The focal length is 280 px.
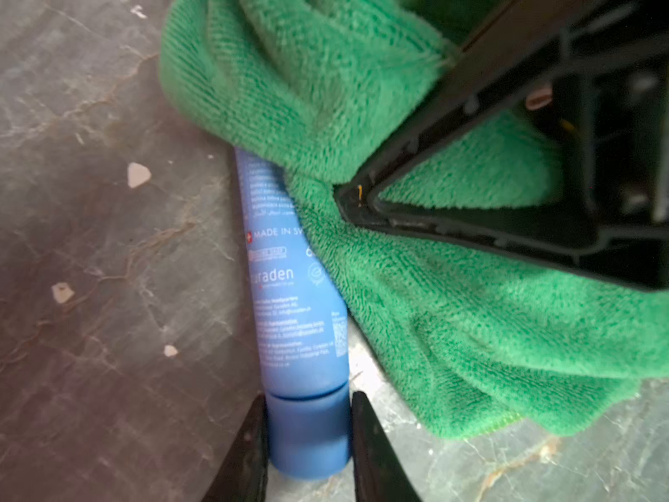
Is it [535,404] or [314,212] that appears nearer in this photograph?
[314,212]

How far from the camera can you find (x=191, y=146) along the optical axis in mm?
105

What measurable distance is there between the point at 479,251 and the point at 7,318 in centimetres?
16.4

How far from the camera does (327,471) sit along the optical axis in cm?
8.1

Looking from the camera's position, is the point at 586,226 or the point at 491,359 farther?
the point at 491,359

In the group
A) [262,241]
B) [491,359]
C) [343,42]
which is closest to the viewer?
[343,42]

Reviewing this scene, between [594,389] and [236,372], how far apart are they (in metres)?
0.134

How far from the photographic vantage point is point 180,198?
4.07 inches

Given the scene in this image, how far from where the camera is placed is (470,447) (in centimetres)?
12.2

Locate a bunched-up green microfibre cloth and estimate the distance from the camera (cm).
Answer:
(453, 313), 9.6 cm

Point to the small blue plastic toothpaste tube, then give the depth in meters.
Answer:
(292,304), 0.083 meters

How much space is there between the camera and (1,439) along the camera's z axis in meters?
0.089

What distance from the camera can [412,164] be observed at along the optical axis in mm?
74

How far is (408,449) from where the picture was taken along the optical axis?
0.383 ft

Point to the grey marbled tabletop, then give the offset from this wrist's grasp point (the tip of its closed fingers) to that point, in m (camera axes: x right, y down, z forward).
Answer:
[40,218], offset (-0.100, -0.061, -0.001)

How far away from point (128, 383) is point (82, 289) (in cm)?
3.7

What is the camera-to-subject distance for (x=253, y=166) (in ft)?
0.285

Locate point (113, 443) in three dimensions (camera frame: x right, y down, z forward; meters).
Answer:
(-0.081, 0.066, 0.096)

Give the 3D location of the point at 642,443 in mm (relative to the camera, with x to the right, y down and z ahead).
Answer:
(135, 79, 137)
